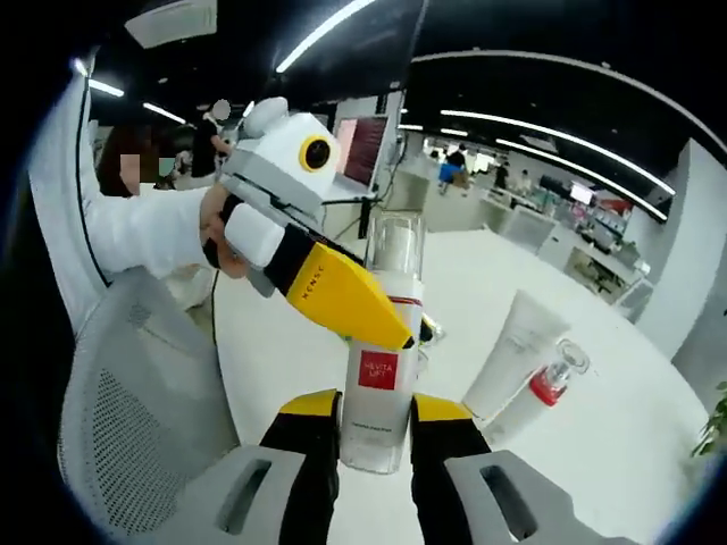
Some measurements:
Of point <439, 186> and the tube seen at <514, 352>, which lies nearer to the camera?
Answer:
The tube seen at <514, 352>
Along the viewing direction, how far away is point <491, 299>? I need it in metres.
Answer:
Approx. 0.539 m
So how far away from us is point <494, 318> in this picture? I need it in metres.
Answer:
Approx. 0.471 m
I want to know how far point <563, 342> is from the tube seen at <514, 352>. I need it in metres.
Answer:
Approx. 0.051 m
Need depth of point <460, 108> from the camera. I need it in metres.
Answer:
Approx. 4.096 m
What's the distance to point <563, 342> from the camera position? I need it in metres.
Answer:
Approx. 0.163 m
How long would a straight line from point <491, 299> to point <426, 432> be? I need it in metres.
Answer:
Approx. 0.533 m
